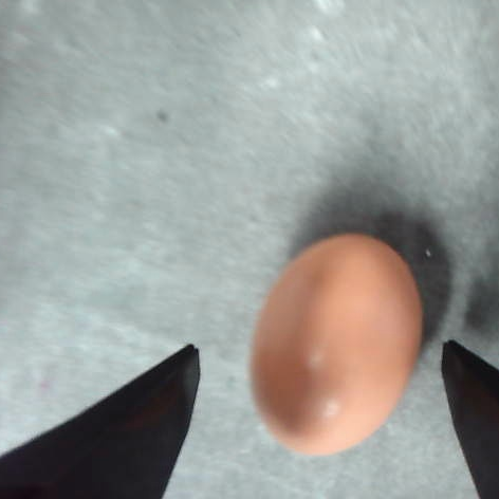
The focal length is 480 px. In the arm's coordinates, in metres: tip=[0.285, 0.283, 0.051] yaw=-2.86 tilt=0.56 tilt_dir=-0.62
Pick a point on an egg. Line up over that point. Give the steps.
Egg: pixel (338, 334)
Spot straight below the gripper: (324, 358)
Gap right in the picture ≈ 0.007 m
Gap up in the picture ≈ 0.007 m
Picture right, in the arm's axes = (cos(yaw), sin(yaw)) = (cos(-2.86), sin(-2.86)) = (-0.961, -0.278)
Picture up, in the arm's axes = (-sin(yaw), cos(yaw)) = (0.278, -0.961)
Move = gap right × picture right + gap up × picture up = 0.007 × (-0.961, -0.278) + 0.007 × (0.278, -0.961) = (-0.005, -0.009) m
Goal = tip + move = (0.285, 0.283) + (-0.005, -0.009) = (0.280, 0.274) m
Length of the move = √((-0.005)² + (-0.009)²) = 0.010 m
Lined up to begin with (within 0.02 m)? 0.010 < 0.02, so yes
